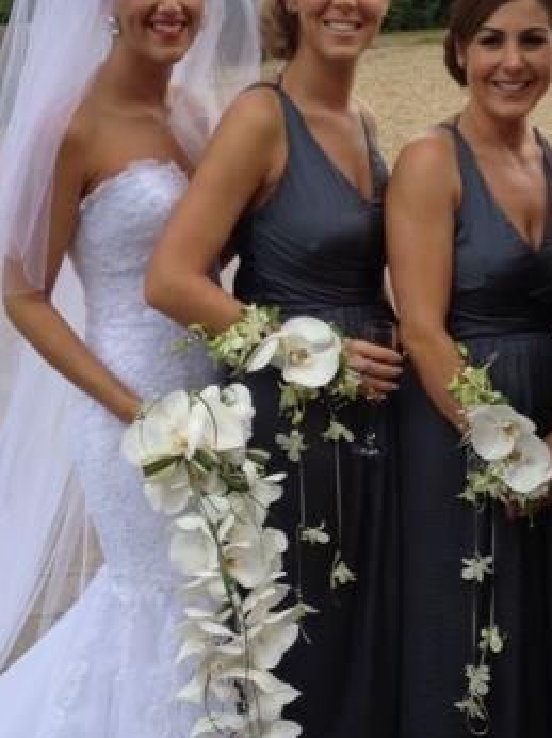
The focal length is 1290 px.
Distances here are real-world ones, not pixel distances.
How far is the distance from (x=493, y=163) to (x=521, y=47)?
0.81ft

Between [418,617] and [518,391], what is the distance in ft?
1.81

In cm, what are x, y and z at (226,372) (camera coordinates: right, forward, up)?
(-11, 287, -1)

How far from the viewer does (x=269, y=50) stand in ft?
9.61

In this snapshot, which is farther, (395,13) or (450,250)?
(395,13)

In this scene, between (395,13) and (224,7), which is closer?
(224,7)

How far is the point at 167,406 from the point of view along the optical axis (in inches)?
94.0

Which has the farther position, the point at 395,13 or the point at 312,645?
the point at 395,13

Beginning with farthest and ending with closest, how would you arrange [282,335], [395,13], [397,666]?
[395,13]
[397,666]
[282,335]

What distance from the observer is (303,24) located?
2.74 metres

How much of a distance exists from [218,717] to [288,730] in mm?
151

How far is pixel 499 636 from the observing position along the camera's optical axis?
2793mm

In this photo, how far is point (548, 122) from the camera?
18.7 metres

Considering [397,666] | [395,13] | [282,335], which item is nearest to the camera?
[282,335]

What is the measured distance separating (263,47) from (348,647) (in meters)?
1.38

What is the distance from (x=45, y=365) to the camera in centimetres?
323

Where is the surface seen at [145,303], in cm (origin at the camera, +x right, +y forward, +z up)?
(-28, 283, 14)

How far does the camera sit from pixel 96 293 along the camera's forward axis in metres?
2.88

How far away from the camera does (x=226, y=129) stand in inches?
106

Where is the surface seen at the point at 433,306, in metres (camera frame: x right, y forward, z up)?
(0.32, 2.64, 0.13)

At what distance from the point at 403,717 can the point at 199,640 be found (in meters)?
0.65

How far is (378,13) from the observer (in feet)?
8.97

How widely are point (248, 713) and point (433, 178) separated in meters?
1.14
